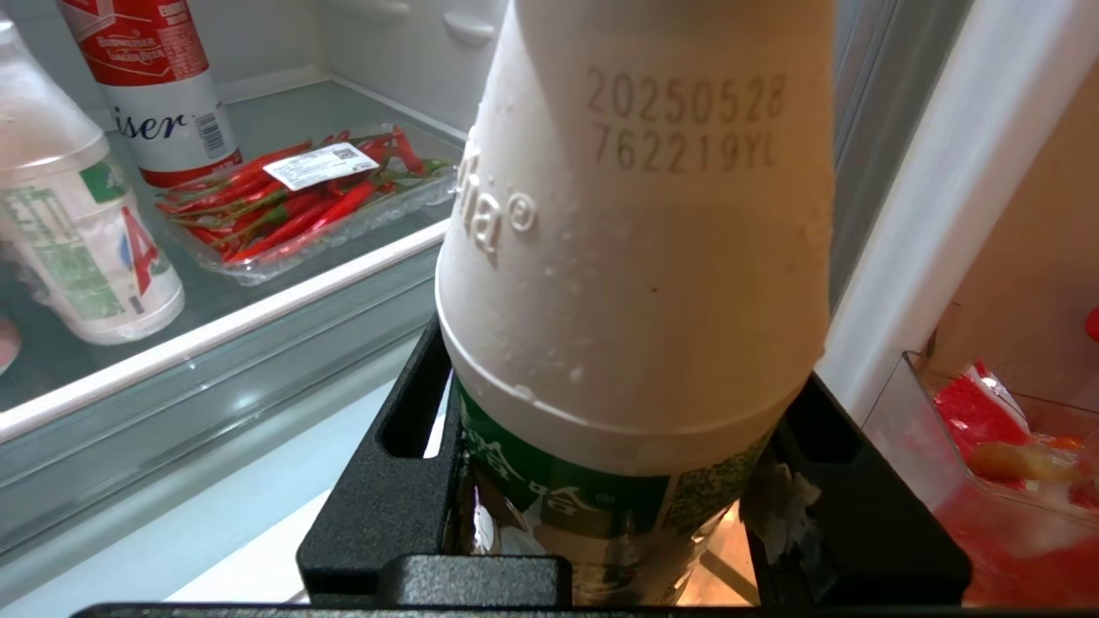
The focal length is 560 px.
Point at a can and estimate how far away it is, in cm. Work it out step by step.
Pixel: (155, 86)
Opposite edges: (107, 97), (206, 57)
Apparent span = √((206 − 107)² + (97 − 57)²) = 107 px
Real span ≈ 6.6 cm
Depth = focal length × real span / apparent span = 560 × 6.6 / 107 = 34.5 cm
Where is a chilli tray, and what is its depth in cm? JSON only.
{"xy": [300, 196], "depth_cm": 33.6}
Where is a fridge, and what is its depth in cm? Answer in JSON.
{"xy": [361, 52], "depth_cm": 53.7}
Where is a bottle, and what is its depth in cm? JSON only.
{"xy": [635, 257], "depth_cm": 5.9}
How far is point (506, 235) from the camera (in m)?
0.06
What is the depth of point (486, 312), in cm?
7.0
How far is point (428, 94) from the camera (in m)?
0.49
